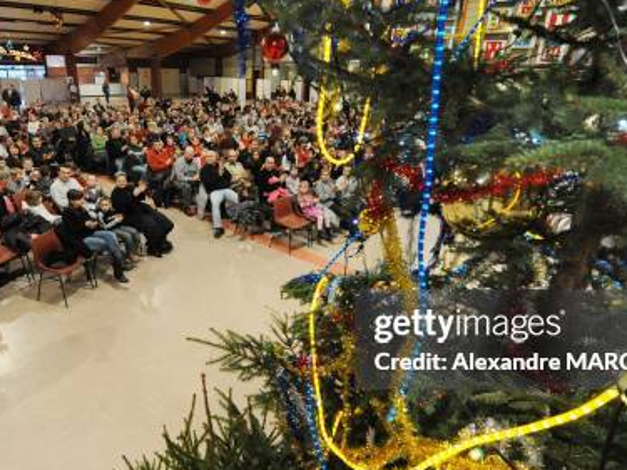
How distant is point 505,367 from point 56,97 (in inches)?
987

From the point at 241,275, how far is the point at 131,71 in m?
23.0

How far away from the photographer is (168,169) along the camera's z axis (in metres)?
7.18

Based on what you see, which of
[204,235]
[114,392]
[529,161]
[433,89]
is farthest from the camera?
[204,235]

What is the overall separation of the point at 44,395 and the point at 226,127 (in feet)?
31.7

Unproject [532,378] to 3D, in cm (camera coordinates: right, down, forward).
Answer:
(54, 36, 117)

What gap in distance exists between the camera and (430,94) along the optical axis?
0.91 m

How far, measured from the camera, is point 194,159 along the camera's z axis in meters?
6.82

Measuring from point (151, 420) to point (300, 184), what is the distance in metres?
3.92

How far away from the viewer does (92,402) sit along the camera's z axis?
287 centimetres

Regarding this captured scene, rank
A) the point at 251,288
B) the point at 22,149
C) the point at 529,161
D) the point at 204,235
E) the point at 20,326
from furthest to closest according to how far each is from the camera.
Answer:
the point at 22,149, the point at 204,235, the point at 251,288, the point at 20,326, the point at 529,161

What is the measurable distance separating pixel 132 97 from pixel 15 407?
1390cm

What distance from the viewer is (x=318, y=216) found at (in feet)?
18.4

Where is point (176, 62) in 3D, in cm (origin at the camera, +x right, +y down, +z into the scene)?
(-857, -1065, 2526)

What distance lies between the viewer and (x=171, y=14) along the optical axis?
54.4 ft

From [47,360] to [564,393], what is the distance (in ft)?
11.6

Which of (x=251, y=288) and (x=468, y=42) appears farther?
(x=251, y=288)

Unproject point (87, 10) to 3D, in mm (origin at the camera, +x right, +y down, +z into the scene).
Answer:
(-8186, -8096, 14322)

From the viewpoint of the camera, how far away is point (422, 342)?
3.56 ft

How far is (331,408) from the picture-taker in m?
1.48

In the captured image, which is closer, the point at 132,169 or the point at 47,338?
the point at 47,338

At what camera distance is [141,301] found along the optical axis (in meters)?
4.17
